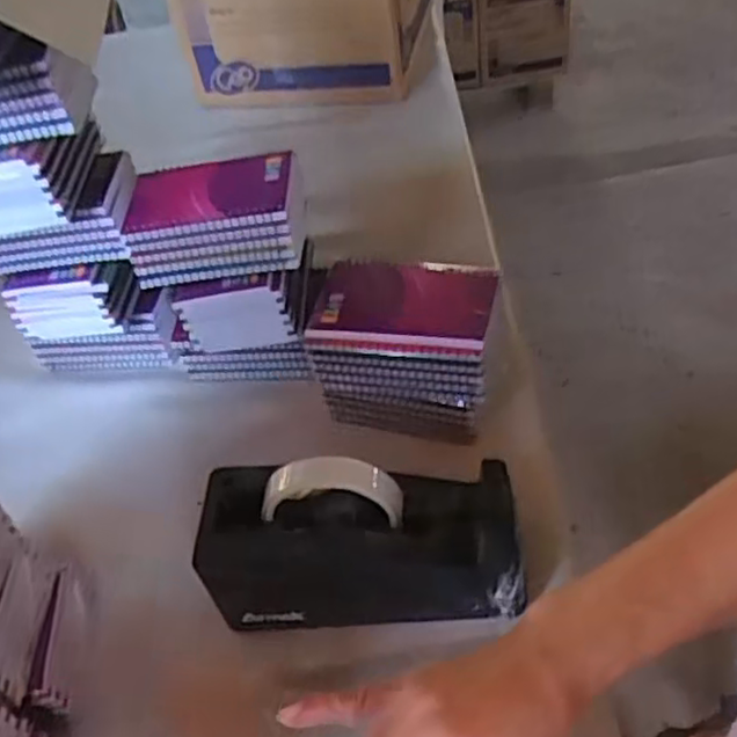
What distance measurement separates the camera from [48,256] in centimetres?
65.5

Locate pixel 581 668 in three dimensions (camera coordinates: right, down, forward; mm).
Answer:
(95, 134, 351)

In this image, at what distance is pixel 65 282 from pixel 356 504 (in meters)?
0.34

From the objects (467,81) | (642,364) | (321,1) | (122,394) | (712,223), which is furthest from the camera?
(467,81)

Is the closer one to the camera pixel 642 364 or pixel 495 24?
pixel 642 364

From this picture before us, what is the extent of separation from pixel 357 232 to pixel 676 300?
1137 millimetres

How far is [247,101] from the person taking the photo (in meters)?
1.02

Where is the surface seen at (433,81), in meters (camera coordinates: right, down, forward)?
(0.085, -0.369, 1.031)

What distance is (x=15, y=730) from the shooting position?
1.455ft

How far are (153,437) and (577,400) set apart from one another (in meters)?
1.13

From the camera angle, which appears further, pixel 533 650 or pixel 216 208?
pixel 216 208

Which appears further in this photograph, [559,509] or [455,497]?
[559,509]

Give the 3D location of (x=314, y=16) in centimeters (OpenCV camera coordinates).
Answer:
(-6.4, -41.7, 95.6)

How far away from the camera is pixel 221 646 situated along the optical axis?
0.53 meters

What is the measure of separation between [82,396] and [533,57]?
2.00 m

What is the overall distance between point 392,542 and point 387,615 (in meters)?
0.06

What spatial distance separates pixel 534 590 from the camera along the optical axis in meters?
1.44

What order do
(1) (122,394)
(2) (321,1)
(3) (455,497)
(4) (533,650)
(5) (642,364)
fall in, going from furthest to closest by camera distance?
1. (5) (642,364)
2. (2) (321,1)
3. (1) (122,394)
4. (3) (455,497)
5. (4) (533,650)

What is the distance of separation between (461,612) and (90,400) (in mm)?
396

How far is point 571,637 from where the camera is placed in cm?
36.0

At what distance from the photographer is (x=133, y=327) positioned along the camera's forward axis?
706 millimetres

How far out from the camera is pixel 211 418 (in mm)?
701

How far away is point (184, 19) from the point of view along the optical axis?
971mm
